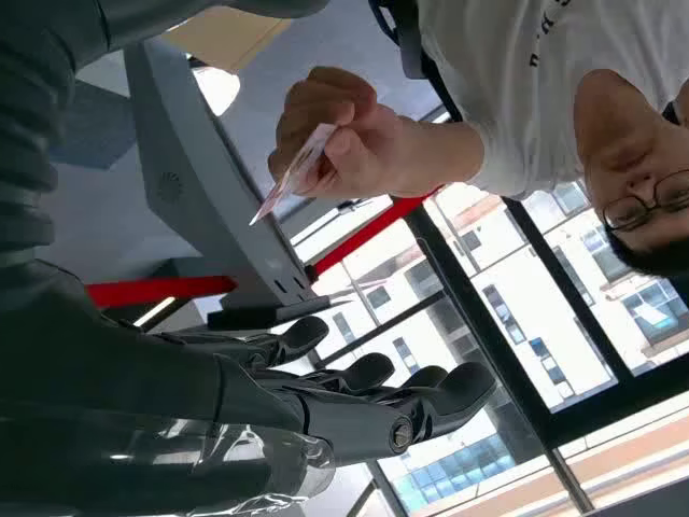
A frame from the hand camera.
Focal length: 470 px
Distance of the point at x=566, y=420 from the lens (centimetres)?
Around 282.3 centimetres.
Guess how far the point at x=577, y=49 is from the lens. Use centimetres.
Roughly 77.1 centimetres from the viewpoint.
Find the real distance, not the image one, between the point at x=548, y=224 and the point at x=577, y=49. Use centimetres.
About 251.7 centimetres apart.
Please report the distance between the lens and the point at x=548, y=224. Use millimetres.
Around 3082 millimetres.
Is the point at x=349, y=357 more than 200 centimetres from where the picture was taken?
yes
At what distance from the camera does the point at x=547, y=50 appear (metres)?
Close to 0.782 metres.
